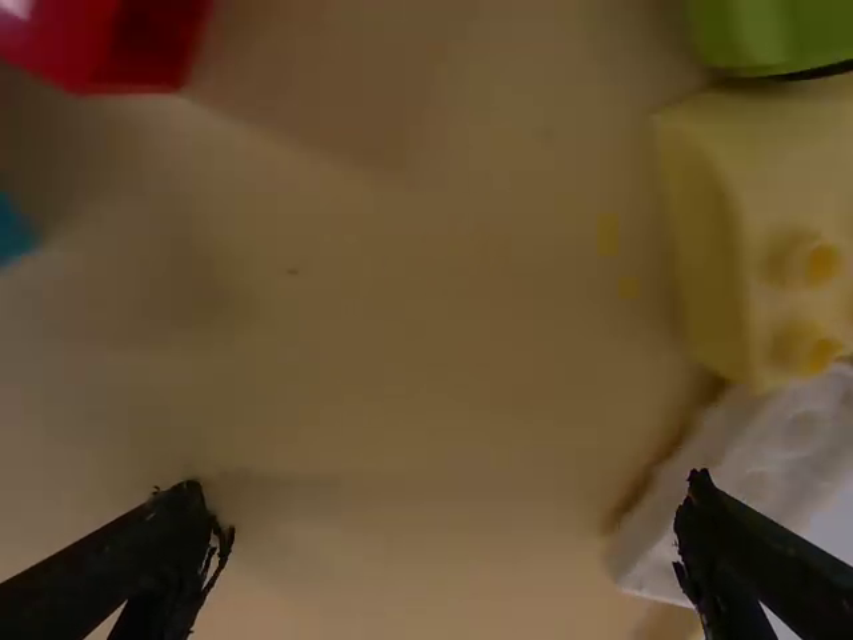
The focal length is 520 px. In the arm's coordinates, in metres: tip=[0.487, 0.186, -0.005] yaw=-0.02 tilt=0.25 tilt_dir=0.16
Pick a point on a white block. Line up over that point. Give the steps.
White block: at (760, 495)
Going straight down, the gripper lands at: (427, 477)
Gap right in the image: about 0.071 m
Gap up in the image: about -0.009 m
Image right, in the arm's axes = (cos(yaw), sin(yaw)) = (cos(-0.02), sin(-0.02)) = (1.000, -0.020)
Image up, in the arm's axes = (-sin(yaw), cos(yaw)) = (0.020, 1.000)
Move = gap right * image right + gap up * image up = 0.071 * (1.000, -0.020) + (-0.009) * (0.020, 1.000) = (0.071, -0.010) m
Goal = tip + move = (0.487, 0.186) + (0.071, -0.010) = (0.558, 0.176) m
Length of the move = sqrt(0.071^2 + (-0.010)^2) = 0.072 m
Lined up already (within 0.02 m)? 0.072 >= 0.02, so no
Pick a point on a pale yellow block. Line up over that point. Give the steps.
Pale yellow block: at (747, 240)
Going straight down, the gripper lands at: (427, 477)
Gap right in the image: about 0.044 m
Gap up in the image: about 0.051 m
Image right, in the arm's axes = (cos(yaw), sin(yaw)) = (cos(-0.02), sin(-0.02)) = (1.000, -0.020)
Image up, in the arm's axes = (-sin(yaw), cos(yaw)) = (0.020, 1.000)
Move = gap right * image right + gap up * image up = 0.044 * (1.000, -0.020) + 0.051 * (0.020, 1.000) = (0.045, 0.050) m
Goal = tip + move = (0.487, 0.186) + (0.045, 0.050) = (0.532, 0.236) m
Length of the move = sqrt(0.045^2 + 0.050^2) = 0.067 m
Lined up already (within 0.02 m)? 0.067 >= 0.02, so no
